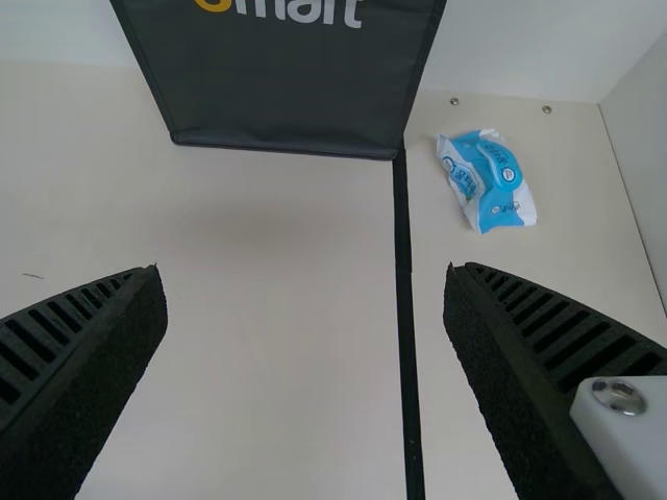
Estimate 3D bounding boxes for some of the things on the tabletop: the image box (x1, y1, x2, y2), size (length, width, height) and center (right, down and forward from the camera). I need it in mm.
- blue and white packet: [437, 129, 537, 234], [131, 85, 68], [184, -87, 494] mm

